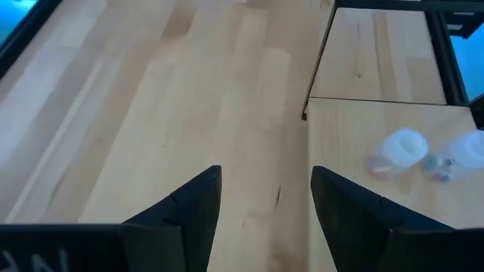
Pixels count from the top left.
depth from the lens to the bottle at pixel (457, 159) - 22.8 cm
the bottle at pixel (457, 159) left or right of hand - Right
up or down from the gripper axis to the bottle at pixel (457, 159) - Down
